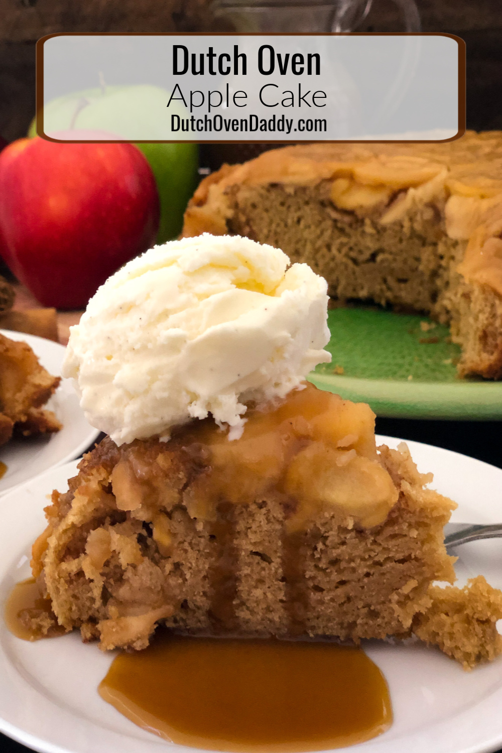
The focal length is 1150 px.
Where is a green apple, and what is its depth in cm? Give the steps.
Pixel: (133, 126)
Edges: (82, 90), (192, 191)
Span in pixels = √((192 − 82)² + (191 − 90)²) = 149 px
Real span ≈ 6.3 cm
Distance = focal length × real span / span in pixels = 1150 × 6.3 / 149 = 48.6 cm
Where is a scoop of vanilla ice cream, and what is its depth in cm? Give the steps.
Pixel: (196, 335)
Edges: (65, 376), (324, 290)
Span in pixels = √((324 − 65)² + (376 − 290)²) = 273 px
Real span ≈ 6.5 cm
Distance = focal length × real span / span in pixels = 1150 × 6.5 / 273 = 27.4 cm
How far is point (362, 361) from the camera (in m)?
0.411
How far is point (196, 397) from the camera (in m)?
0.274
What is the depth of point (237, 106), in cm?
39.0
